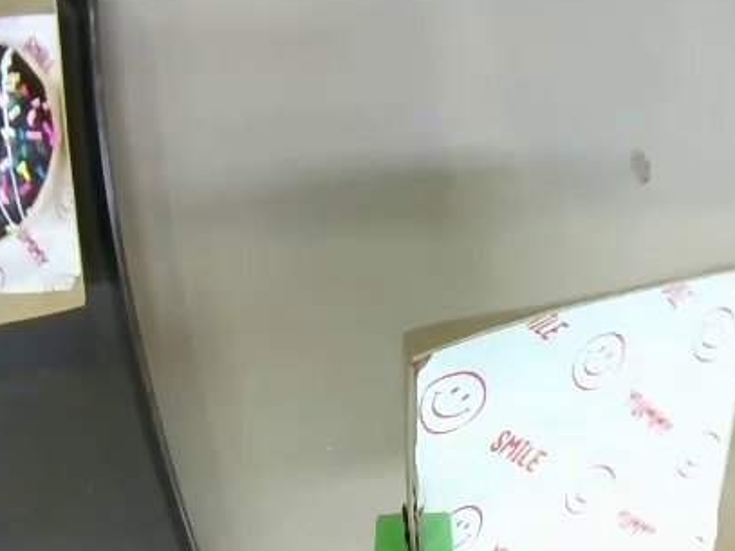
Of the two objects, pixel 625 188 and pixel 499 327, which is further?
pixel 625 188

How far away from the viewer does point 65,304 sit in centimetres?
27.1

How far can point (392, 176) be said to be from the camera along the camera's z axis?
0.310 metres

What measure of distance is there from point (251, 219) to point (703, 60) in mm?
249

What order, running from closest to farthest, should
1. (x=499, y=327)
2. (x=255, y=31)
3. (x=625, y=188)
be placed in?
(x=499, y=327) < (x=255, y=31) < (x=625, y=188)

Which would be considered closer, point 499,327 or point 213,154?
point 499,327

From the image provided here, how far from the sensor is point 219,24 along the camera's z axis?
28.5 centimetres

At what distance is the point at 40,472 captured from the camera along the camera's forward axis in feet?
1.056

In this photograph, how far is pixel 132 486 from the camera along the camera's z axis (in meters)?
0.329

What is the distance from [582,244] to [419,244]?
8.6 cm

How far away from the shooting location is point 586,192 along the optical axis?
320 millimetres

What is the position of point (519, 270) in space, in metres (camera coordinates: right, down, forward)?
(0.077, -0.003, 0.327)

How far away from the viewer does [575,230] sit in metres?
0.324

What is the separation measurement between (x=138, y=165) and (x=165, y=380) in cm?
10.8

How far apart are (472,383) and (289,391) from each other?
19.1cm

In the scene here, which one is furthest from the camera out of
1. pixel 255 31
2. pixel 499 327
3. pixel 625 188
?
pixel 625 188

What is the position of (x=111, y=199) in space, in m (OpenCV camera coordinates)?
(-0.117, -0.036, 0.284)

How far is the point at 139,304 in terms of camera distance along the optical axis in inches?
12.31

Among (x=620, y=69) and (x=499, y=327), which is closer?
(x=499, y=327)

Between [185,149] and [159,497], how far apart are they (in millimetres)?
184

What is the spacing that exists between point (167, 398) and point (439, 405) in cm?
21.4

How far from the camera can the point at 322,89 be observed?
29.7 cm

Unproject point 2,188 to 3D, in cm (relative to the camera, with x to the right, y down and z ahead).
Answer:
(-15.3, -3.9, 24.4)
